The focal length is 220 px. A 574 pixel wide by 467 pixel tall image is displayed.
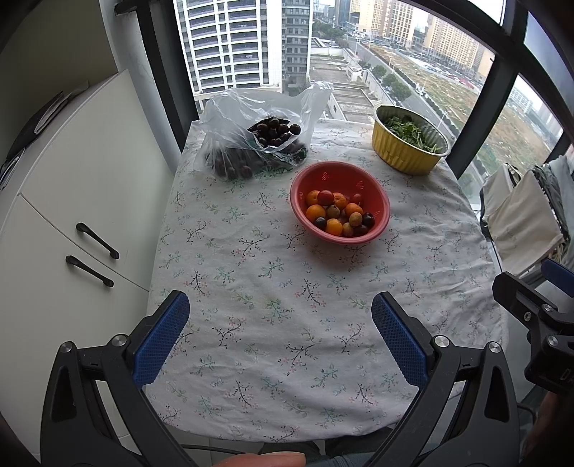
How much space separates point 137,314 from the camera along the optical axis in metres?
0.417

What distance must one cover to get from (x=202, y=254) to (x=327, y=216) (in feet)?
0.821

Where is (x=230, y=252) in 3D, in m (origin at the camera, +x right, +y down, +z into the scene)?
(-0.094, 0.041, 0.408)

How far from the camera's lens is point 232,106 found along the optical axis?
40.5 centimetres

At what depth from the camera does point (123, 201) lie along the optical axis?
1.339ft

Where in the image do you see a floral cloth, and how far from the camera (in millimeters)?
[273,287], 373 millimeters

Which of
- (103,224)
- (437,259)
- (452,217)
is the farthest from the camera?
(452,217)

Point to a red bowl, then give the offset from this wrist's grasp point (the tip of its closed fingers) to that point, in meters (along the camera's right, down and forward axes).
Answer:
(377, 201), offset (0.198, -0.093, 0.291)

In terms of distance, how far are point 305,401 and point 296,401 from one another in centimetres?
1.4

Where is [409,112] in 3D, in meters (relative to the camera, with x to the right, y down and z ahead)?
(0.411, -0.372, 0.546)

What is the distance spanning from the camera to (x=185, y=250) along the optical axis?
40.8 centimetres

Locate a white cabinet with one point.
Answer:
(72, 201)

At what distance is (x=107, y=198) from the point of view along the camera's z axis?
34.9cm

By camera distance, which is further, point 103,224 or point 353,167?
point 353,167

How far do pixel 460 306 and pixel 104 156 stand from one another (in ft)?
2.635

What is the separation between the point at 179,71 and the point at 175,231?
465mm

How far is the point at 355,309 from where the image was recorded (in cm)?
35.4

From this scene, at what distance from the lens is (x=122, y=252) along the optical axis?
39.6cm

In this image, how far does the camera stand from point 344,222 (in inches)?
16.74

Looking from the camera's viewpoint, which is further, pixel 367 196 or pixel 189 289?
pixel 367 196
